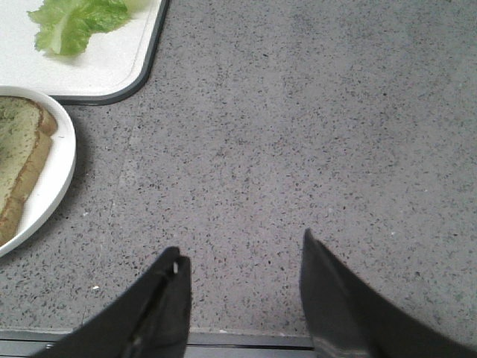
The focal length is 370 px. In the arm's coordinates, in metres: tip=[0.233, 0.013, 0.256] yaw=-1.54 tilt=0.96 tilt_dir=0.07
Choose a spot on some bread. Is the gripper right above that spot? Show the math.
Bread: at (27, 124)
Spot straight below the gripper: (260, 350)
Offset right in the image ~ -0.191 m
Offset up in the image ~ 0.176 m
Image right, in the arm's axes = (cos(yaw), sin(yaw)) = (cos(-1.54), sin(-1.54)) = (0.031, -1.000)
Image up, in the arm's axes = (-sin(yaw), cos(yaw)) = (1.000, 0.031)
Move = offset right * image right + offset up * image up = -0.191 * (0.031, -1.000) + 0.176 * (1.000, 0.031) = (0.170, 0.196) m
Goal = tip + move = (0.233, 0.013) + (0.170, 0.196) = (0.403, 0.209) m
Length of the move = sqrt(0.170**2 + 0.196**2) = 0.259 m
Lined up (within 0.02 m)? 0.259 >= 0.02, so no
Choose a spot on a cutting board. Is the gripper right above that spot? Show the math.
Cutting board: at (113, 67)
Spot straight below the gripper: (260, 350)
Offset right in the image ~ -0.137 m
Offset up in the image ~ 0.265 m
Image right, in the arm's axes = (cos(yaw), sin(yaw)) = (cos(-1.54), sin(-1.54)) = (0.031, -1.000)
Image up, in the arm's axes = (-sin(yaw), cos(yaw)) = (1.000, 0.031)
Move = offset right * image right + offset up * image up = -0.137 * (0.031, -1.000) + 0.265 * (1.000, 0.031) = (0.261, 0.145) m
Goal = tip + move = (0.233, 0.013) + (0.261, 0.145) = (0.494, 0.158) m
Length of the move = sqrt(0.261**2 + 0.145**2) = 0.299 m
Lined up (within 0.02 m)? 0.299 >= 0.02, so no
